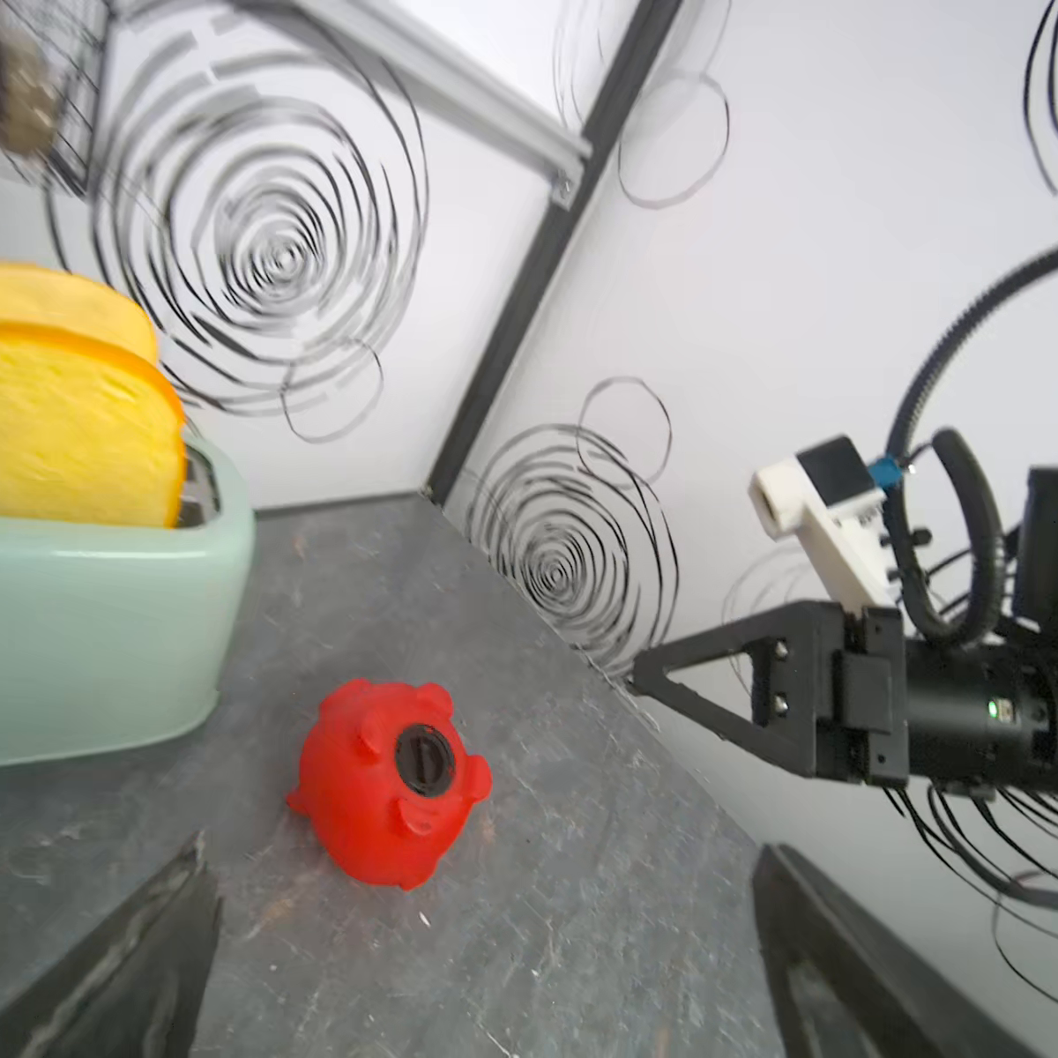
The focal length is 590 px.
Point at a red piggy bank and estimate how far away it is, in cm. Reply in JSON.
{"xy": [391, 791], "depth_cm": 34.4}
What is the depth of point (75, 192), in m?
0.394
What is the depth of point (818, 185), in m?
0.536
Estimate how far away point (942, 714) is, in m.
0.237
